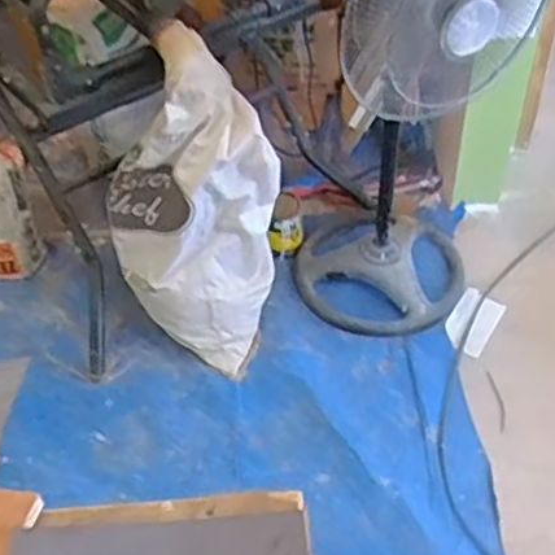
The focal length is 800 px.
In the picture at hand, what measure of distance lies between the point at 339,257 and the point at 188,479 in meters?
0.685

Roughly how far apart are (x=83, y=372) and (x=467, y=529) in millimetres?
908

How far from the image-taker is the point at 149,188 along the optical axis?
66.47 inches

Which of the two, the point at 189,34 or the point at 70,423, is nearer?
the point at 189,34

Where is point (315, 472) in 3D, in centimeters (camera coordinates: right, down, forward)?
(7.8, 39.7, 159.7)

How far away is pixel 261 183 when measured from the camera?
1698 millimetres

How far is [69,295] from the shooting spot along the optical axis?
6.518 ft

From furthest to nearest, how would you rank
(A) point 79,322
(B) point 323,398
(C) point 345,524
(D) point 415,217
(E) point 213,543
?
(D) point 415,217 → (A) point 79,322 → (B) point 323,398 → (C) point 345,524 → (E) point 213,543

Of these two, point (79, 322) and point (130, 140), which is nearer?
point (79, 322)

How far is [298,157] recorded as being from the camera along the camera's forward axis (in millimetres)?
2192

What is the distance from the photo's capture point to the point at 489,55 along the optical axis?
1618mm

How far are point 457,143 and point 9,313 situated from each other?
123.6 centimetres

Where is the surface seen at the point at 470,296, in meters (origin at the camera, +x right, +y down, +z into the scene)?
(0.490, 0.048, 2.002)

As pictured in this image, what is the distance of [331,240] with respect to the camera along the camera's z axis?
6.673 ft

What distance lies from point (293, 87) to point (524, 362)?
116.2 cm

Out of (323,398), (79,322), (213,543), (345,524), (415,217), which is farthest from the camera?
(415,217)

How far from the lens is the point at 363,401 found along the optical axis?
68.25 inches

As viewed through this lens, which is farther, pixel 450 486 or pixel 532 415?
pixel 532 415

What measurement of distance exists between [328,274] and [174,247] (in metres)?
0.421

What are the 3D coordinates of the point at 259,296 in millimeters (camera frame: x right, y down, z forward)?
(-38, 45, 1832)

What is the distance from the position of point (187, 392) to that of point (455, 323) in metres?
0.687

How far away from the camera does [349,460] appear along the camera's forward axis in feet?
5.297

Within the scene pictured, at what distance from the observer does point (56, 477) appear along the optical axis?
5.475 feet
